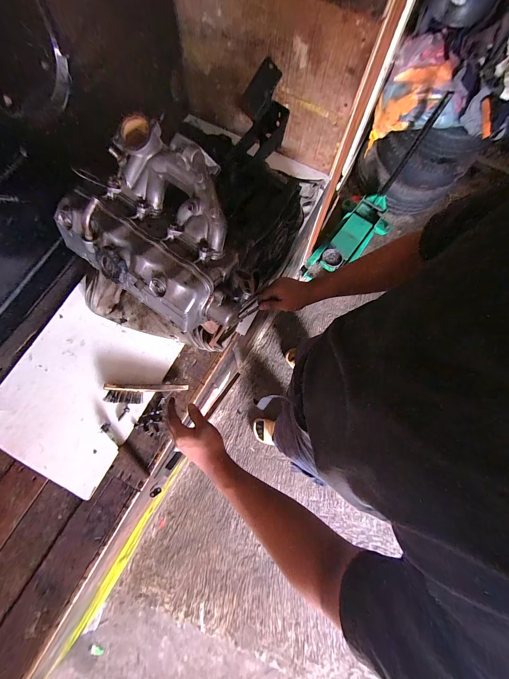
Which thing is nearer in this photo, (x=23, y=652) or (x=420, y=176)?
(x=23, y=652)

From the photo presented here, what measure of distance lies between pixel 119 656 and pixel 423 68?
279.4cm

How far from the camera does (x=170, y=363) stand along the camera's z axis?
691 millimetres

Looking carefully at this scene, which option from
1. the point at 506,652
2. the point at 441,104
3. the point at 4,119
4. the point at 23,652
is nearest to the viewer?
the point at 506,652

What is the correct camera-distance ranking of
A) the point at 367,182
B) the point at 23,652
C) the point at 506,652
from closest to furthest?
the point at 506,652, the point at 23,652, the point at 367,182

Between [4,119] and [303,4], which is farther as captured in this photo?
[303,4]

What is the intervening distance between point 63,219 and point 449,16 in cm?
144.5

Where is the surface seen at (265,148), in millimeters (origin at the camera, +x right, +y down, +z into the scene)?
(27, -457, 608)

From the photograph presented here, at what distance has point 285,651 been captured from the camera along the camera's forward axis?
3.414ft

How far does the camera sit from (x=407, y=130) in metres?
1.199

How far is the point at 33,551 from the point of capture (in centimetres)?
57.7

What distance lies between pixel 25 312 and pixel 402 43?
1.763m

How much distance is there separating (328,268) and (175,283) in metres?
1.062

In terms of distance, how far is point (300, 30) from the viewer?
587 mm

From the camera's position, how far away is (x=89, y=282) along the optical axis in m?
0.675

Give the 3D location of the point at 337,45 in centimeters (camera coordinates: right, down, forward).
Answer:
(18.6, -65.8, 56.9)

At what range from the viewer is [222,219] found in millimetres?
432

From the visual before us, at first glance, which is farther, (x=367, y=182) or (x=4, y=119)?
(x=367, y=182)

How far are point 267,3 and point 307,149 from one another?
1.043 feet

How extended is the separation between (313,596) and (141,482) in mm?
473

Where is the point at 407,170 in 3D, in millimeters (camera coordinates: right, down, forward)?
(788, -872, 1311)

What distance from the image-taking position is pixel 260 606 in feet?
3.506

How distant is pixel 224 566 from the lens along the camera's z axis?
110.6 cm
